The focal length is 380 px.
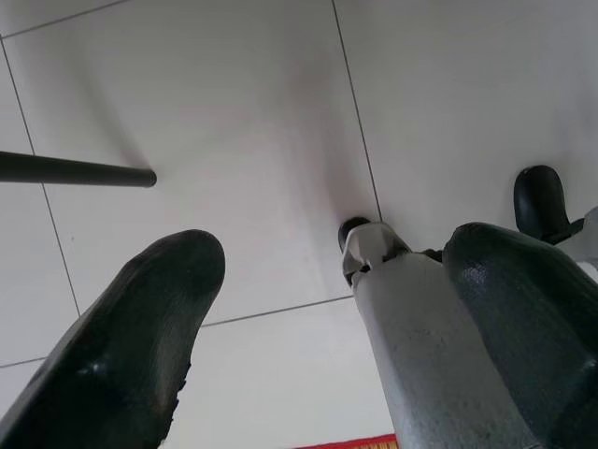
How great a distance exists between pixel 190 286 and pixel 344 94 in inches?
22.29

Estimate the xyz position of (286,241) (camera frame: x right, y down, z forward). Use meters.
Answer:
(-0.029, 0.032, 0.635)

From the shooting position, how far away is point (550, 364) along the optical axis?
0.063 meters

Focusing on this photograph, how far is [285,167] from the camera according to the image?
621 mm

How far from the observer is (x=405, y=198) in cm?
60.7

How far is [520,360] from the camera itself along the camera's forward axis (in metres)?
0.072

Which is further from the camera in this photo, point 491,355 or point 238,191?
point 238,191

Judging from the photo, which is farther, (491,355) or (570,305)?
(491,355)

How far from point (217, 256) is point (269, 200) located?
0.534 m

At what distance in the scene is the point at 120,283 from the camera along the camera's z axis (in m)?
0.069

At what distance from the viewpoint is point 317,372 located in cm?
65.8

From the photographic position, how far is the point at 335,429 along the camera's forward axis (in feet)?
2.165

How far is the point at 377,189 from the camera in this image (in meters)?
0.610

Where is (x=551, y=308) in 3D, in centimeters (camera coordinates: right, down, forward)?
(4.2, 1.4, 6.4)

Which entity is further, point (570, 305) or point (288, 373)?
point (288, 373)

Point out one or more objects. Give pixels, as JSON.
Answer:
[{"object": "tiled floor", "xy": [234, 140]}]

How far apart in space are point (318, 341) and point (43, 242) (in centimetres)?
51.8

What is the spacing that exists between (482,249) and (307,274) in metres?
0.559
